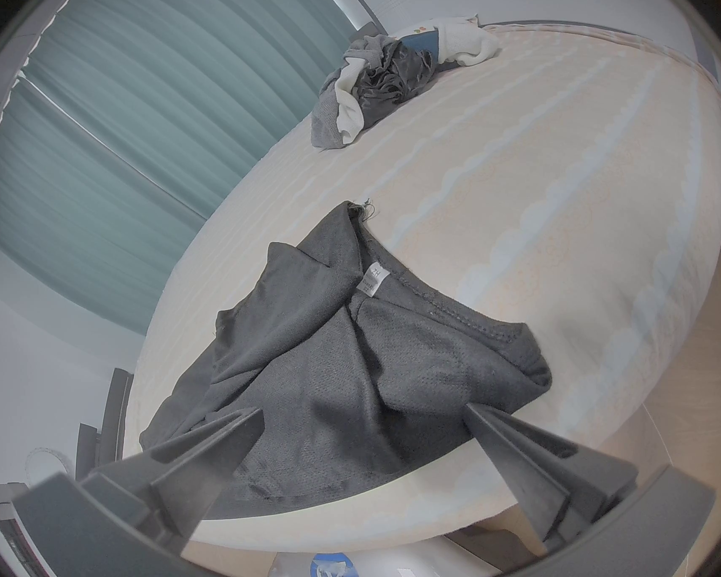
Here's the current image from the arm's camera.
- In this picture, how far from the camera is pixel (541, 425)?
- about 0.064 m
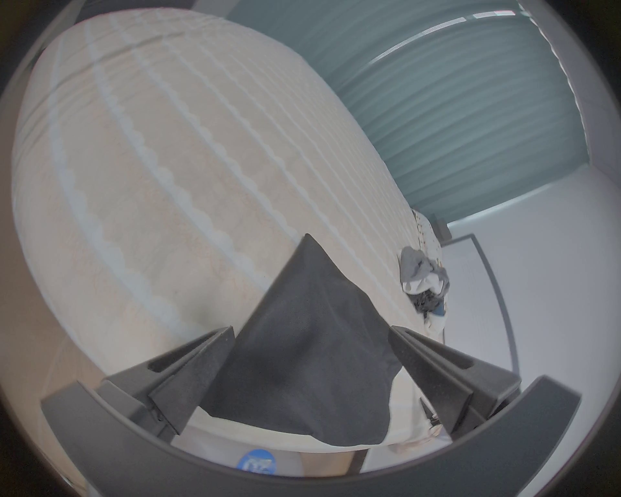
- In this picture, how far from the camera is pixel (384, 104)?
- about 1.059 m
